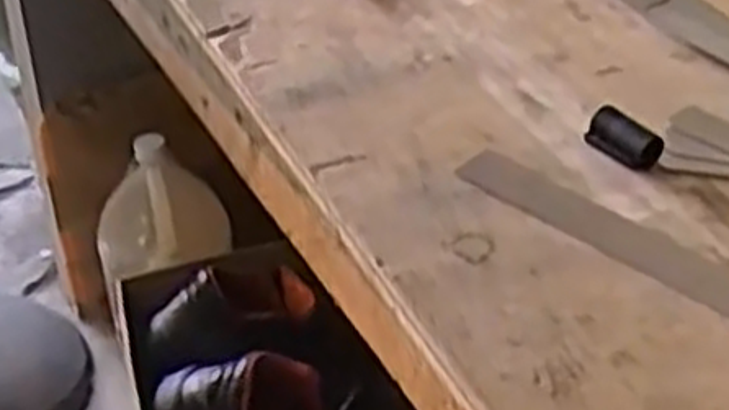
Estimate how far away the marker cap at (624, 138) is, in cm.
53.4
